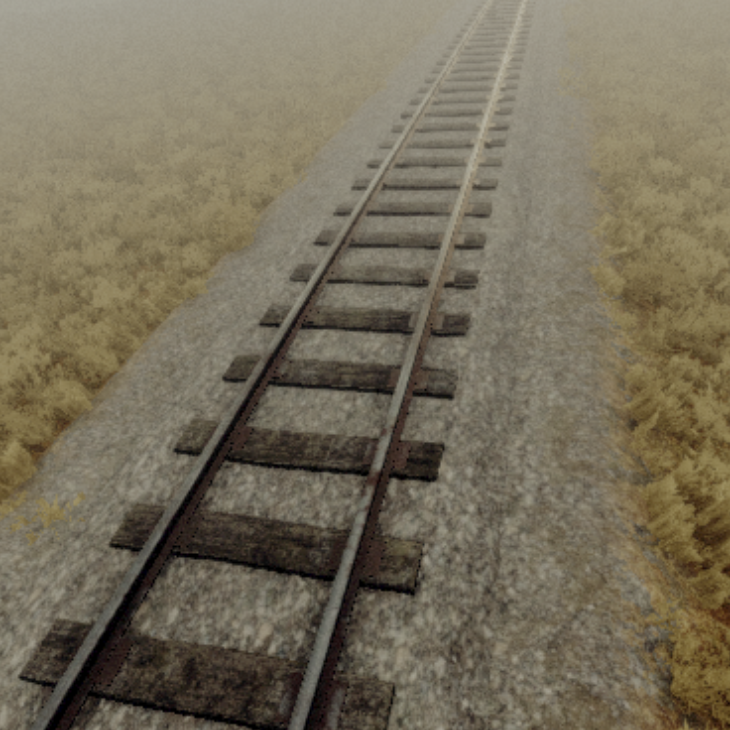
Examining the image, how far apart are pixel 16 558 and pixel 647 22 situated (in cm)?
2527

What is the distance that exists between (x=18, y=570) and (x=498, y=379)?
4.67 meters

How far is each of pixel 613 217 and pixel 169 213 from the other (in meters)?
8.11

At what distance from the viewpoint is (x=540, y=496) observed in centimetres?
541

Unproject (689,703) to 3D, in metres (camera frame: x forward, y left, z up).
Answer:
(4.20, -2.10, -2.17)

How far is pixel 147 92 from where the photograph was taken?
20.4m

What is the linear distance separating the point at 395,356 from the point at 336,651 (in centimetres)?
337

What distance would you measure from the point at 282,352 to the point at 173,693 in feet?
12.1

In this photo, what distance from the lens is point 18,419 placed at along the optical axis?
7034mm

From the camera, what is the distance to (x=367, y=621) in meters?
4.52

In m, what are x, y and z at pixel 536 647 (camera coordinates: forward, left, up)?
(4.40, -1.17, -1.90)

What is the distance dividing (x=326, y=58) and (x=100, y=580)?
69.1 feet

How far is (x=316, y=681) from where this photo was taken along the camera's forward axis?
3.98 metres

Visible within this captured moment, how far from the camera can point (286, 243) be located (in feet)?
32.5

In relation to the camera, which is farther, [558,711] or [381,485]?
[381,485]

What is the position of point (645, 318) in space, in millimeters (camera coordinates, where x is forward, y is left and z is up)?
(8053, -3590, 613)

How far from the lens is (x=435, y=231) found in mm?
9369

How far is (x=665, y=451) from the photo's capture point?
6.19m

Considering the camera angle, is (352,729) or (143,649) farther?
(143,649)

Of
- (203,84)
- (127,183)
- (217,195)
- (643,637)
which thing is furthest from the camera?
(203,84)

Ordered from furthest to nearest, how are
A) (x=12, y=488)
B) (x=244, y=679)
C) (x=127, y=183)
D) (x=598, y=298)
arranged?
(x=127, y=183) → (x=598, y=298) → (x=12, y=488) → (x=244, y=679)

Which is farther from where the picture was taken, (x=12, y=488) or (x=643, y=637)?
(x=12, y=488)
